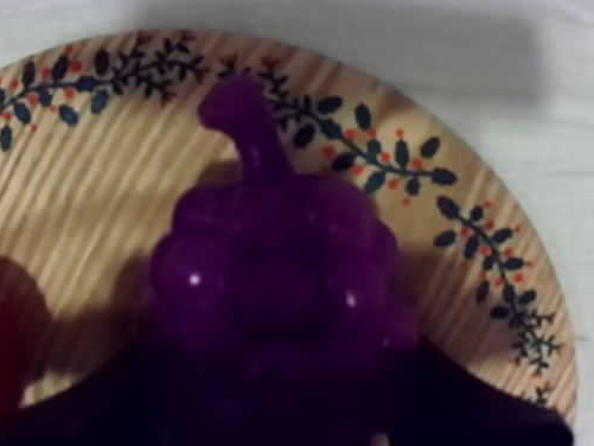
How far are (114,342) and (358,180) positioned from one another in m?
0.090

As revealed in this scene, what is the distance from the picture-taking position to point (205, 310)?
9.1 centimetres

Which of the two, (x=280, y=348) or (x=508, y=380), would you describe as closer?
(x=280, y=348)

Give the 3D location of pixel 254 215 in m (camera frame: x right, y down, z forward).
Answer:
(-0.009, -0.002, 0.094)

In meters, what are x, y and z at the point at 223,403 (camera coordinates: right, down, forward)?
(-0.015, 0.037, 0.088)

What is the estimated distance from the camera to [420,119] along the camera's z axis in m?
0.132

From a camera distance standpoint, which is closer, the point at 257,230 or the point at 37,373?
the point at 257,230

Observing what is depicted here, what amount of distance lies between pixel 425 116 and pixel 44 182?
4.57 inches

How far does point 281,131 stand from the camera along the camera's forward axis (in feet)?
0.423

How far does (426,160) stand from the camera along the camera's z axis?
133 millimetres

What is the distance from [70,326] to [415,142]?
0.121 m

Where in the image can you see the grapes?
(280,267)

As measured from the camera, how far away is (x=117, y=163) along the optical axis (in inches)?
4.97

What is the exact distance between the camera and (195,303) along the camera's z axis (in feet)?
0.299

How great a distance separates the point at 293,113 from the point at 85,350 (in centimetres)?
9.8

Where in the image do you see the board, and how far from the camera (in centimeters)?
[61,178], 12.4 centimeters

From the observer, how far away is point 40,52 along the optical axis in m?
0.117

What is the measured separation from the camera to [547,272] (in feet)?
0.460
